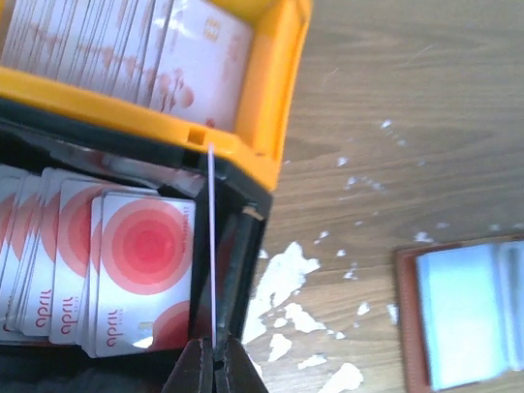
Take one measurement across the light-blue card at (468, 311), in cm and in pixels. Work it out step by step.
Real span ~ 9.7 cm
Edges: (461, 248), (477, 381)
Span in pixels = sqrt((477 - 461)**2 + (381 - 248)**2) = 134 px
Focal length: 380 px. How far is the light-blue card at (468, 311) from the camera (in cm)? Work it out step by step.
Depth = focal length * real span / span in pixels = 380 * 9.7 / 134 = 27.5 cm
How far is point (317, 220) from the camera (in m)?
0.255
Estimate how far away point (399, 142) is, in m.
0.272
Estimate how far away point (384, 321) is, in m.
0.265
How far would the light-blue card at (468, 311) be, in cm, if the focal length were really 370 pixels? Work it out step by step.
Depth = focal length * real span / span in pixels = 370 * 9.7 / 134 = 26.8 cm
